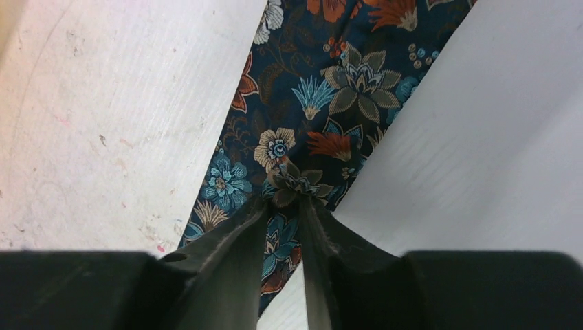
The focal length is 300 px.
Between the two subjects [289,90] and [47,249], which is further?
[47,249]

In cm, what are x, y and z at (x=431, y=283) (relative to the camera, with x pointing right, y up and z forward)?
(1.5, -1.2, 3.1)

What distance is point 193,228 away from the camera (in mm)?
173

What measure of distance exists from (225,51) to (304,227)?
0.093 metres

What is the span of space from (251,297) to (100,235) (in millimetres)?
148

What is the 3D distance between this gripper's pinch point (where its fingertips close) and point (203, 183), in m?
0.047

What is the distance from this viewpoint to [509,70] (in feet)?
0.390

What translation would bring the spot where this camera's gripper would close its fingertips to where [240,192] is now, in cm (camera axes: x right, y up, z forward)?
(-2.2, 0.3, 0.6)

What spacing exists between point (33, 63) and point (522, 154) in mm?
263

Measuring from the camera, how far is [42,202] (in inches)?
7.99

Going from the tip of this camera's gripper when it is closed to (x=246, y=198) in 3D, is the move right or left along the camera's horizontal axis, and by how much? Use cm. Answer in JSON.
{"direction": "left", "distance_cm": 1.9}

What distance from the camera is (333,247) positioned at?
82mm

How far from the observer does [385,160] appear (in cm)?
14.0

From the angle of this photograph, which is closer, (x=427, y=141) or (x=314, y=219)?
(x=314, y=219)

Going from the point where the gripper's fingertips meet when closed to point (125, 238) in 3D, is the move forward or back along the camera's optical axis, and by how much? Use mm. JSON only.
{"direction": "forward", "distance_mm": 43}

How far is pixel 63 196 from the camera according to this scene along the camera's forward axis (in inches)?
7.74

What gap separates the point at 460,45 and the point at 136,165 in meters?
0.176

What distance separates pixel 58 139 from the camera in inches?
7.30

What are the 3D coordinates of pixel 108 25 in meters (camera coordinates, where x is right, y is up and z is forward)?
(-0.097, 0.074, 0.157)

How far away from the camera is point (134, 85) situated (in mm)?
163

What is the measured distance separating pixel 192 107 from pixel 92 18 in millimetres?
73

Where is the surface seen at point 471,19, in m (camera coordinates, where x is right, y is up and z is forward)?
(0.073, 0.058, 0.118)

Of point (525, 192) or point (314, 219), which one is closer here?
point (314, 219)

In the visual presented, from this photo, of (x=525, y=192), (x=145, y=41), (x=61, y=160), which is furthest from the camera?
(x=61, y=160)

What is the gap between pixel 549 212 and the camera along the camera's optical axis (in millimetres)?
129

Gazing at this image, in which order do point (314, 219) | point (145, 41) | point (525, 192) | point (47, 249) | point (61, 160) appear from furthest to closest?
point (47, 249)
point (61, 160)
point (145, 41)
point (525, 192)
point (314, 219)

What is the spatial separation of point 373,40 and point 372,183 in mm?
64
